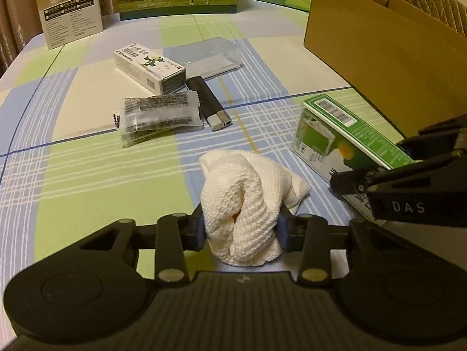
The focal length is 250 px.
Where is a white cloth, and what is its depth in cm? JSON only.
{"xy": [246, 205], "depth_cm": 12.2}
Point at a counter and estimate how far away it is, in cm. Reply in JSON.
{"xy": [85, 172], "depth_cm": 19.4}
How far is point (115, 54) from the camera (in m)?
0.301
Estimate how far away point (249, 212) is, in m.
0.121
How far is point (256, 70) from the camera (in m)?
0.332
